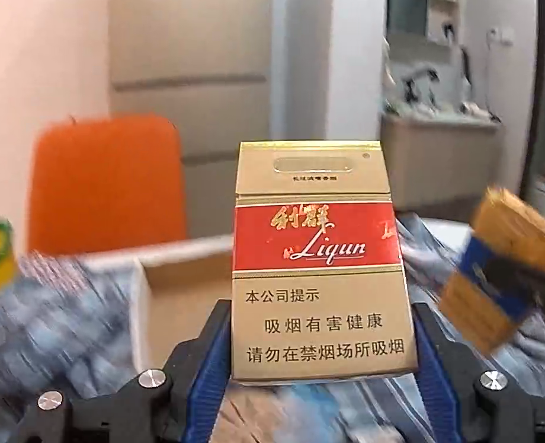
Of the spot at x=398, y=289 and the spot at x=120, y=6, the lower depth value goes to the spot at x=398, y=289.
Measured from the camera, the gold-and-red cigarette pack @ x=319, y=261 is 11.7 cm away.
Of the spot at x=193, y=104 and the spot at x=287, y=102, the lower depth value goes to the spot at x=193, y=104.
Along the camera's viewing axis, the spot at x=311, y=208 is 12.8 cm out.
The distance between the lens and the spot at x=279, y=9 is 151.8 cm.
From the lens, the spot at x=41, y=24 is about 115.5 cm away.
